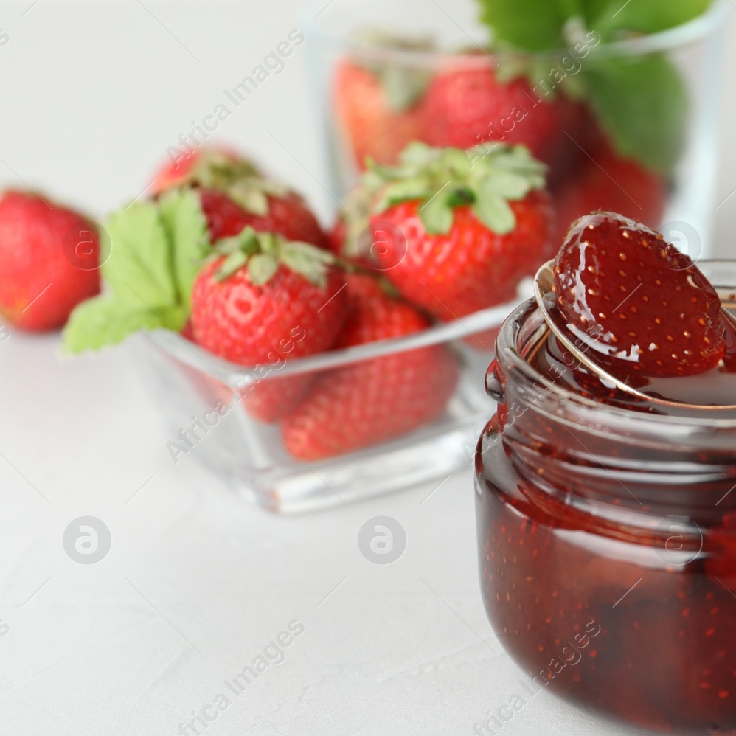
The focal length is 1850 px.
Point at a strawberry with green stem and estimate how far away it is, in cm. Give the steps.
Pixel: (455, 223)
Edge pixels: (346, 230), (552, 218)
Span in the image = sqrt((552 - 346)^2 + (230 - 218)^2) = 206 px
Real span: about 4.1 cm
Depth = focal length * real span / span in the image = 1850 * 4.1 / 206 = 36.8 cm
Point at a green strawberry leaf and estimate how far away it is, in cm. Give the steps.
Pixel: (144, 273)
Edge pixels: (81, 352), (197, 195)
Span in the image = sqrt((197 - 81)^2 + (352 - 195)^2) = 195 px
Real span: about 3.9 cm
Depth = focal length * real span / span in the image = 1850 * 3.9 / 195 = 37.0 cm
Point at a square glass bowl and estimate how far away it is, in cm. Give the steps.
Pixel: (366, 471)
Edge pixels: (172, 425), (490, 400)
Span in the image = sqrt((490 - 172)^2 + (425 - 400)^2) = 319 px
Real span: about 6.3 cm
Depth = focal length * real span / span in the image = 1850 * 6.3 / 319 = 36.5 cm
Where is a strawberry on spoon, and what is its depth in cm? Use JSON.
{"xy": [648, 309], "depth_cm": 29.4}
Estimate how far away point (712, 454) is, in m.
0.271
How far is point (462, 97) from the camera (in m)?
0.430
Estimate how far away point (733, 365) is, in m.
0.295
